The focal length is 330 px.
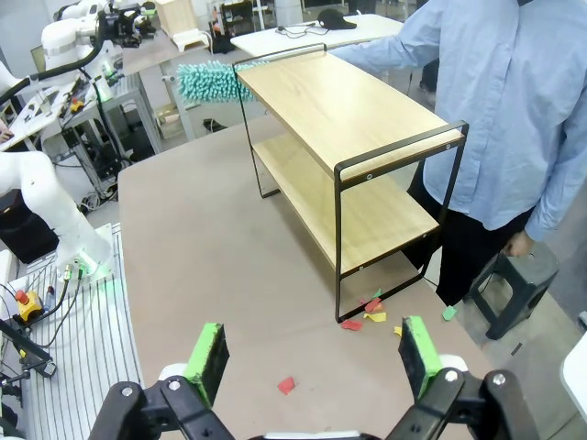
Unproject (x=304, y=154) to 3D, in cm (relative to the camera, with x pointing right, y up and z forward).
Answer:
(4.2, 15.7, 68.4)

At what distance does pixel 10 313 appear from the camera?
3.100ft

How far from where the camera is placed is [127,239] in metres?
0.881

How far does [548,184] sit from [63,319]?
1.325 meters

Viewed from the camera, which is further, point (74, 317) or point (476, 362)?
point (74, 317)

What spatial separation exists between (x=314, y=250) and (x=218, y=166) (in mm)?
467

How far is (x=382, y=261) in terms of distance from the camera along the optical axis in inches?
26.01

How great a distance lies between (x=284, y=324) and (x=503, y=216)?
1.602 feet

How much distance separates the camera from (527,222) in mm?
571

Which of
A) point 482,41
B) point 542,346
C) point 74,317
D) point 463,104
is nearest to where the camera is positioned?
point 482,41

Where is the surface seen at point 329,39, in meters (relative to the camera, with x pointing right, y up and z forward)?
(0.261, 1.102, 1.723)

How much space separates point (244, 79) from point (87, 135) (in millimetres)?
2066

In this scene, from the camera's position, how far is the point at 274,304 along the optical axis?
650 mm

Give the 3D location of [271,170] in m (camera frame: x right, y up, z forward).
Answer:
(-0.026, 0.123, 0.680)

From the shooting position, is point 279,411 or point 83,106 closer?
point 279,411

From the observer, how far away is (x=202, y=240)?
2.678 ft

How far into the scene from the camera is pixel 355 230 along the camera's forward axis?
0.521m

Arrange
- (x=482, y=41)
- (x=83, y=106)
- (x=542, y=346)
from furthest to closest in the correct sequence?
1. (x=83, y=106)
2. (x=542, y=346)
3. (x=482, y=41)

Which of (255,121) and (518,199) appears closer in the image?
(518,199)

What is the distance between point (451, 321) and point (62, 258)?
3.588 feet

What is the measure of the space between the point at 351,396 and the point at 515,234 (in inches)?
19.54

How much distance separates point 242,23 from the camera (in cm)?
317.2

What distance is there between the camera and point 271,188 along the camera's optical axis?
888 mm
